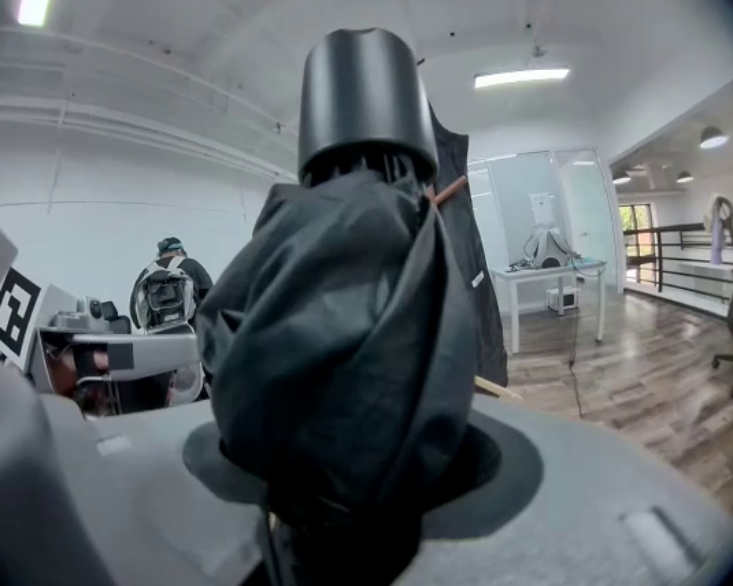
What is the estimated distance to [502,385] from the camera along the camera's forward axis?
1.731 feet

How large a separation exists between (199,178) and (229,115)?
97.4 cm

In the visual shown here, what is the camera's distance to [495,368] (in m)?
0.507

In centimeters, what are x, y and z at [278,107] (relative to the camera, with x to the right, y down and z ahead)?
(-133.4, -292.1, 240.3)

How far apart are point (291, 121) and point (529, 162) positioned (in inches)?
155.03

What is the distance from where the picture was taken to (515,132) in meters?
2.455

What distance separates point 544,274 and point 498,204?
183.1cm

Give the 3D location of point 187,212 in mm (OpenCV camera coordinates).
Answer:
(-2310, -1034, 2027)

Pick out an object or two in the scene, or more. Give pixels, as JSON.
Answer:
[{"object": "umbrella", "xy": [351, 308]}]

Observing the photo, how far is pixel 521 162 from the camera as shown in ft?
8.374

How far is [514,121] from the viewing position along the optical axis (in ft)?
7.878

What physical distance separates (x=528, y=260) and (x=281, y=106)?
4004 mm

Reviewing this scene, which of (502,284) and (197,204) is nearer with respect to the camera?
(197,204)

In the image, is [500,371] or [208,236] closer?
[500,371]

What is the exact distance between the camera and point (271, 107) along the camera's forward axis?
2.367 m

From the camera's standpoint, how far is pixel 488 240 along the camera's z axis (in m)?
3.005

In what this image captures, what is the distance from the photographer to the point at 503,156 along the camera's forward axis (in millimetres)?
2639

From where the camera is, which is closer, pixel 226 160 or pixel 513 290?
pixel 513 290
